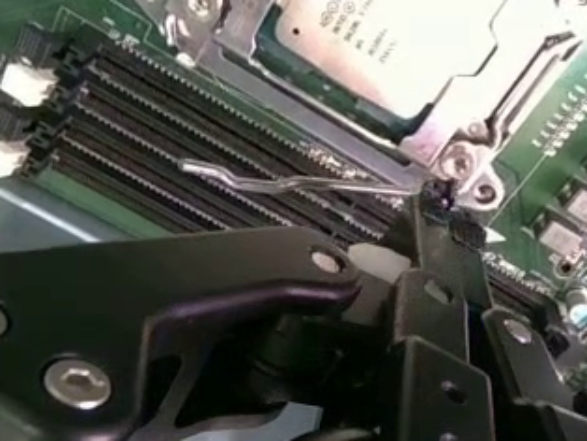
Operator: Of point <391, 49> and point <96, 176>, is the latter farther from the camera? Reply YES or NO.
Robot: YES
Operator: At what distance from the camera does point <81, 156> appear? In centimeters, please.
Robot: 19.6 cm
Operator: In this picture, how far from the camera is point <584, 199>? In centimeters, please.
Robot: 17.8 cm
